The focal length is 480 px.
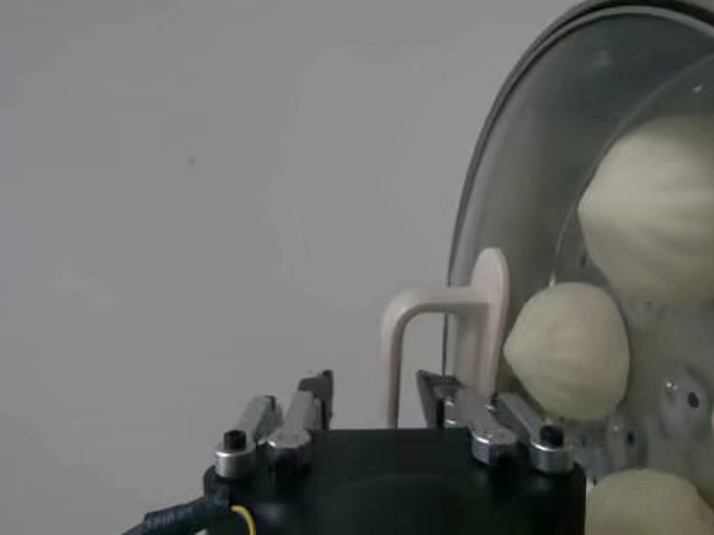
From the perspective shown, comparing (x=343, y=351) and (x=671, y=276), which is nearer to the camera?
(x=671, y=276)

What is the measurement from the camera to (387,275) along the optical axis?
525 mm

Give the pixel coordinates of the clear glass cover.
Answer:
(538, 175)

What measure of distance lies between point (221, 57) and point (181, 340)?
0.31 metres

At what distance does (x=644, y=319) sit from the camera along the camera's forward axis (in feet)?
0.78

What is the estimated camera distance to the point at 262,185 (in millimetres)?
512

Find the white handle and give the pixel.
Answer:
(442, 307)

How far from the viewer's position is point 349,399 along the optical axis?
0.54 m

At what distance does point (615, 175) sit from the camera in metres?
0.19

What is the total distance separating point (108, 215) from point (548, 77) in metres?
0.47

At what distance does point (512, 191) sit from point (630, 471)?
0.16 meters

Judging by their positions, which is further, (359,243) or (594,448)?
(359,243)

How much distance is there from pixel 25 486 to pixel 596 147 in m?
0.67

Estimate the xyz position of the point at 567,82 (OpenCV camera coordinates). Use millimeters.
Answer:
(99, -87, 225)

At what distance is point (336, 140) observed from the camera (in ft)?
1.66

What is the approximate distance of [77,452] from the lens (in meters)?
0.54

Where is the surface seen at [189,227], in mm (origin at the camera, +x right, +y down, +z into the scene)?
(-183, -43, 521)

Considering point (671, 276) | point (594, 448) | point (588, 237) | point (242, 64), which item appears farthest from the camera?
point (242, 64)

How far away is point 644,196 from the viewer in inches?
7.05
